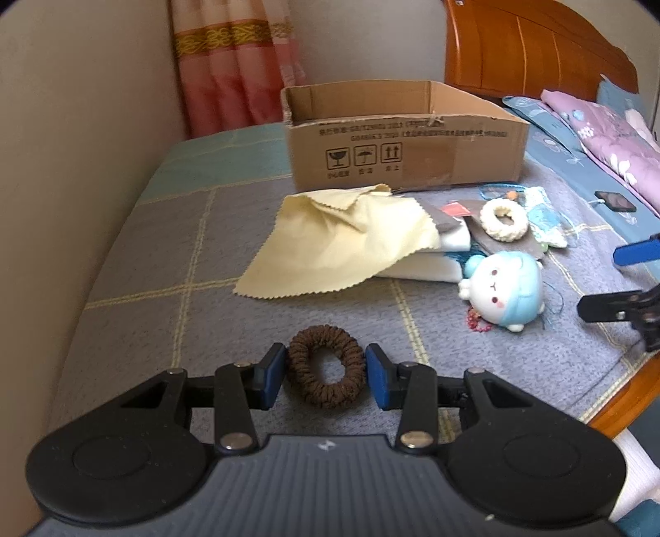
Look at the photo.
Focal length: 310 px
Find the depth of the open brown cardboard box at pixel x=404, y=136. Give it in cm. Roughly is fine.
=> About 24 cm.
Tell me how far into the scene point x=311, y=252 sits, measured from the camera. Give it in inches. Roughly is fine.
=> About 9 in.
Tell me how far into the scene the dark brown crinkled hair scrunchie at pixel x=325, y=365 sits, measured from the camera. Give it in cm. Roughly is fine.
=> About 16 cm.
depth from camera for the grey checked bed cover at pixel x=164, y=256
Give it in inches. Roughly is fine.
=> About 9 in.
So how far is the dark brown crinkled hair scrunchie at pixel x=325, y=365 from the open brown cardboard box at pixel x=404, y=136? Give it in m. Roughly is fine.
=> About 0.20 m.
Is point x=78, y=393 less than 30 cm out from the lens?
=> Yes.
